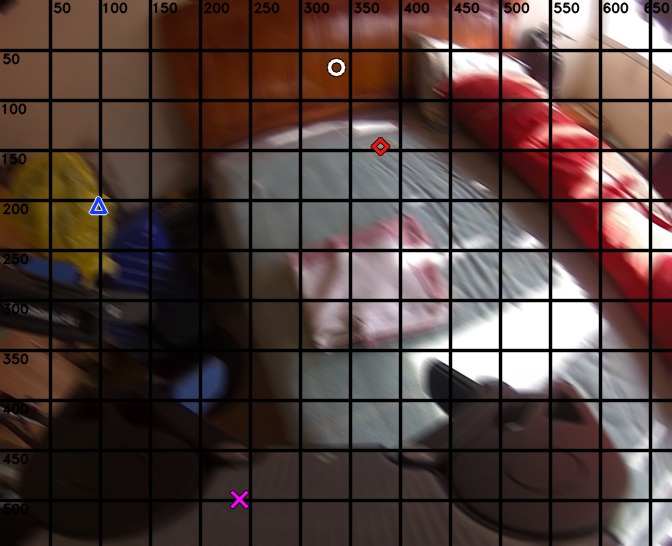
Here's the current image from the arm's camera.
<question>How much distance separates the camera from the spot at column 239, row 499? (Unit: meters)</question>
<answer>0.04</answer>
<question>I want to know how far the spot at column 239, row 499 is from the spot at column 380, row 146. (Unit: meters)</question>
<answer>0.99</answer>
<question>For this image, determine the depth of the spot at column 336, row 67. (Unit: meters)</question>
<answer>0.91</answer>
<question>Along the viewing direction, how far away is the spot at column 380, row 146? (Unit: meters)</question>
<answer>0.89</answer>
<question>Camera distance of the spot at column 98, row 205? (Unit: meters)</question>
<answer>0.43</answer>
